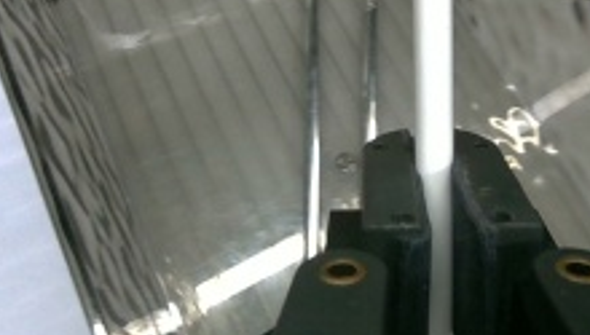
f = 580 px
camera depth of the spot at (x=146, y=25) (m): 0.238
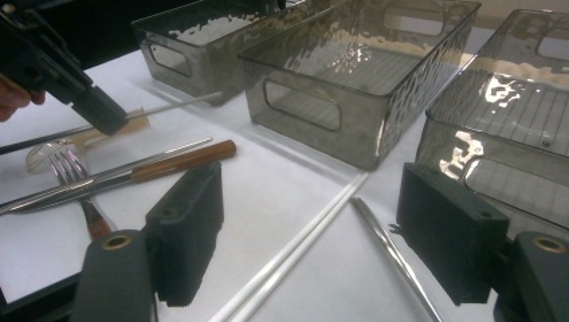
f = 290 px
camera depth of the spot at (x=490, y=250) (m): 0.069
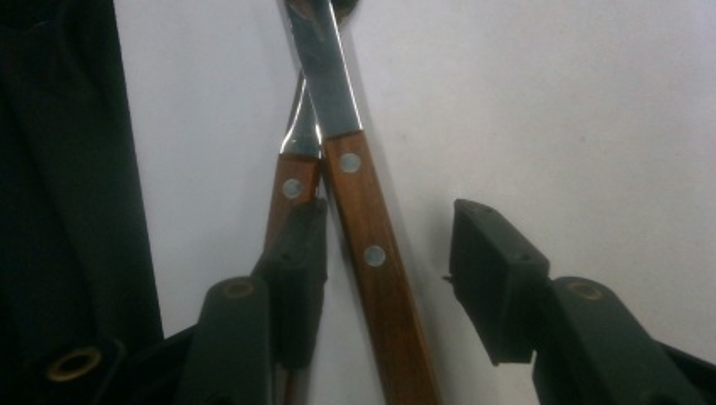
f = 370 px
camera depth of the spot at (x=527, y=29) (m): 0.119
